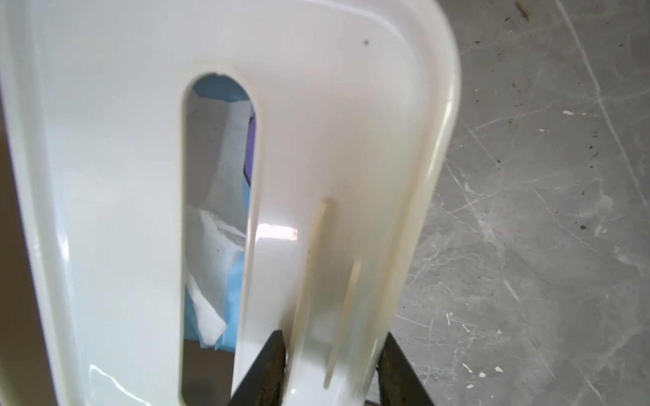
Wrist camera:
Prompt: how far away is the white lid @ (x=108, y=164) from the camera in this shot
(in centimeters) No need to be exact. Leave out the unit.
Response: 9

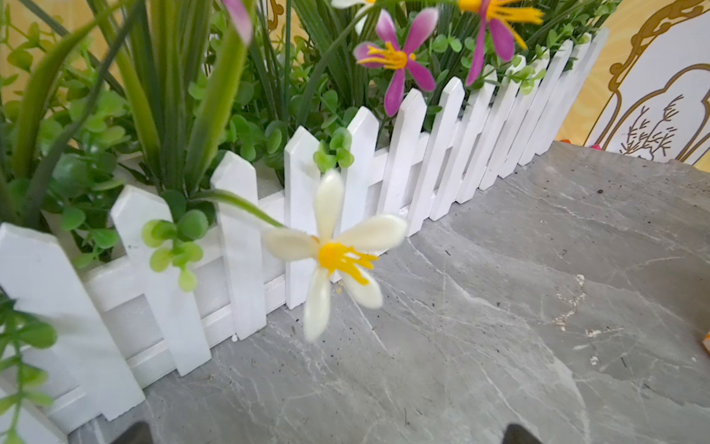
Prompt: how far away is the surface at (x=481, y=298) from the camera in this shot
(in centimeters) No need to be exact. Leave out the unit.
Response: 26

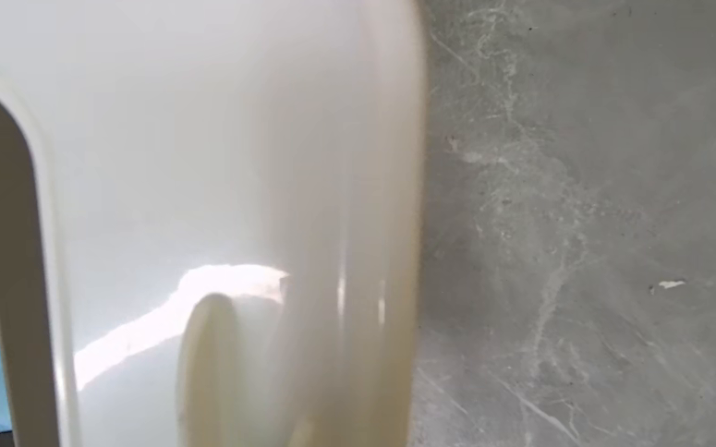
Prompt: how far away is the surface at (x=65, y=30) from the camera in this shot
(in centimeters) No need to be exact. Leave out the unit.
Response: 8

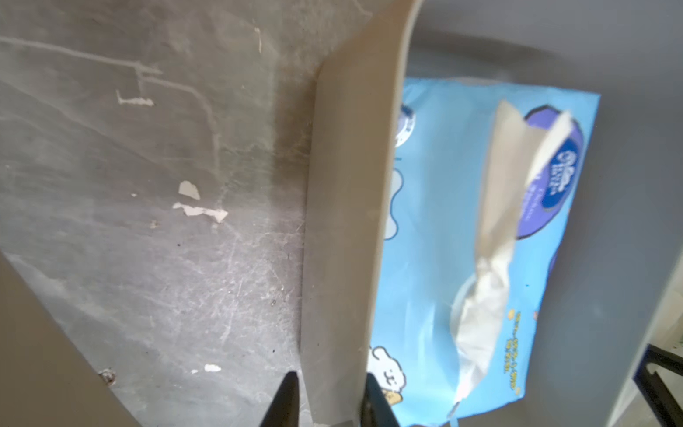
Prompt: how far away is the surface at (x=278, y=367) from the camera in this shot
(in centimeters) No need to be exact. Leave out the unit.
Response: 17

